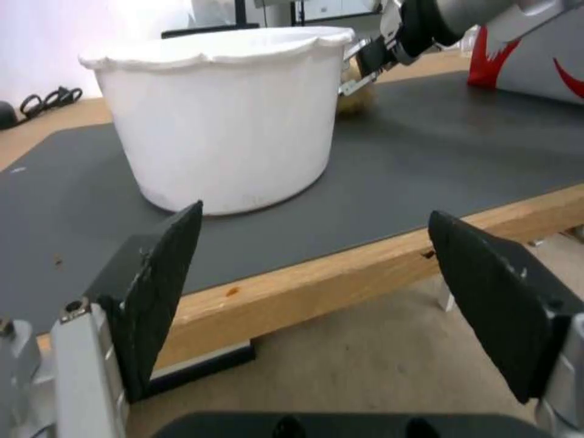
What's the camera's distance to the spot at pixel (426, 373)?
It's about 100.9 cm away.

Estimate, in the real 3D scene, the distance from the spot at pixel (426, 373) to the spot at pixel (23, 391).
Around 114.2 cm.

Is the spot at pixel (128, 204) more distant from the camera than 21 cm? (yes/no)
yes

Compare the spot at pixel (519, 202) with the spot at pixel (289, 272): which one is closer to the camera?
The nearer one is the spot at pixel (289, 272).

What's the depth to the spot at pixel (23, 391)?
Somewhere near 6.9 cm.

